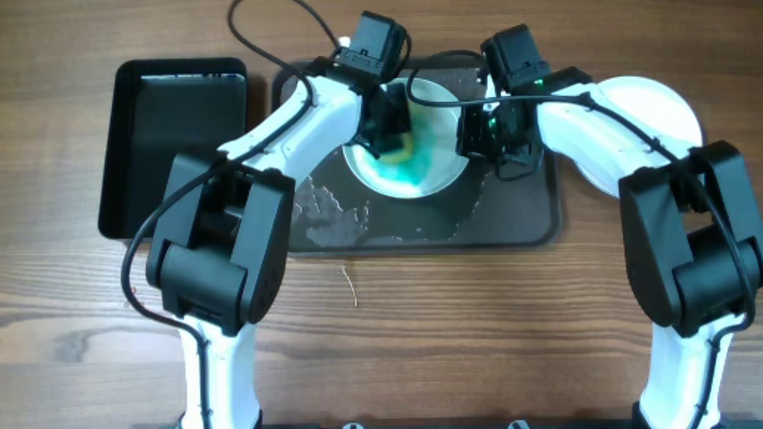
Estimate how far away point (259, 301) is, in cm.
52.7
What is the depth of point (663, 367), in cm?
61.6
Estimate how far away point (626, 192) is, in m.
0.507
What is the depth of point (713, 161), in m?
0.507
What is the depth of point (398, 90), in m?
0.862
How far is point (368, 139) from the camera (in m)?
0.871
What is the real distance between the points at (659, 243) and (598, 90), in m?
0.206
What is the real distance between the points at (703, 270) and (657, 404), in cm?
21.1
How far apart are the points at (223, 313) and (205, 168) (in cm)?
11.4
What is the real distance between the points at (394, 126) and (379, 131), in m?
0.020
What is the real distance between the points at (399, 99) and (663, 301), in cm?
45.6
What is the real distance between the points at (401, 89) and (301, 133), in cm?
30.8
